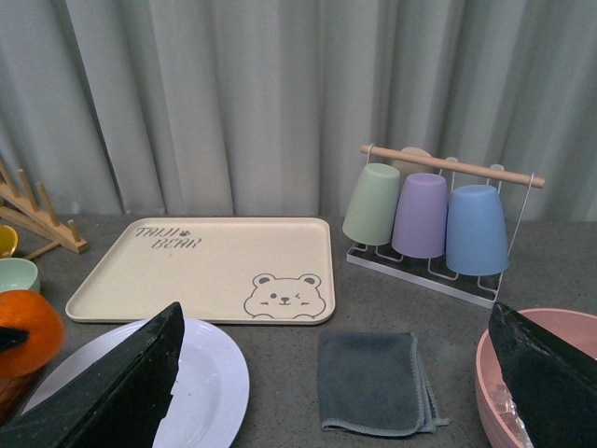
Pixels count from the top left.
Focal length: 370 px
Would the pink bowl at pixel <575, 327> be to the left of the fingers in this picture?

No.

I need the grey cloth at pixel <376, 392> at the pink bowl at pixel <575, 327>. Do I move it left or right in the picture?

Right.

